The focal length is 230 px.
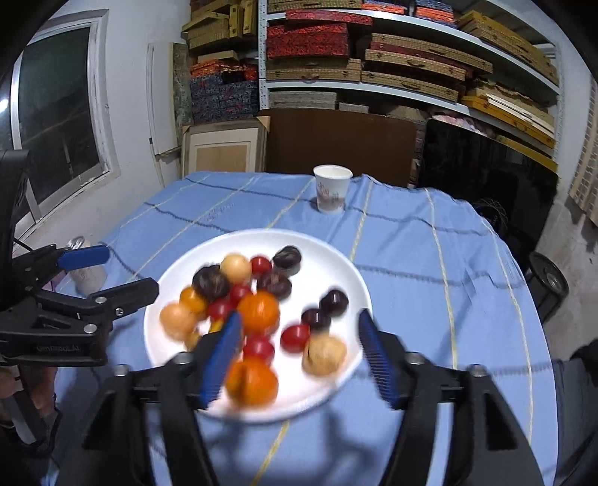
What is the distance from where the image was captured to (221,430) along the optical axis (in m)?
0.158

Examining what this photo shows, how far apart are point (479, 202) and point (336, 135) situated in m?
0.868

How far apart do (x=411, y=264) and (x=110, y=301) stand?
0.369 m

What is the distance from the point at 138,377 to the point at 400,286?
1.021 feet

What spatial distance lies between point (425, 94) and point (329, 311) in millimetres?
1246

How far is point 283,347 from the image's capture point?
0.709 ft

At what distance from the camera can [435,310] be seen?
262mm

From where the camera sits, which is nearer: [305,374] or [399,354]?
[399,354]

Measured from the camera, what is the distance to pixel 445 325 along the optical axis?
0.789 feet

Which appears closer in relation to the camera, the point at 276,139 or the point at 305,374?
the point at 305,374

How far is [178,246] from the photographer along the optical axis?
1.204 ft

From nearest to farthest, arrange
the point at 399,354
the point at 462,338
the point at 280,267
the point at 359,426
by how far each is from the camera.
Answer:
the point at 399,354, the point at 359,426, the point at 462,338, the point at 280,267

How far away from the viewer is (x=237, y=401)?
0.155 metres

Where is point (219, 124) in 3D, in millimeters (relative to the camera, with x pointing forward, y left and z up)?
(1219, 508, 820)

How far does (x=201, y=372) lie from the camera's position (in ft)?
0.229

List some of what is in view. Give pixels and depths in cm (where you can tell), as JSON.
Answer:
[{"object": "metal-topped can", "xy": [83, 269]}, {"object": "paper cup", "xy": [332, 194], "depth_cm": 41.6}, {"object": "dark bin", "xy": [547, 284]}, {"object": "white plate", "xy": [336, 269], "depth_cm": 28.8}]

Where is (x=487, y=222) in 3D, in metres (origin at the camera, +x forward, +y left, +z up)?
(0.415, -0.452, 0.077)

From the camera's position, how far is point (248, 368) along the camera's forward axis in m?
0.161
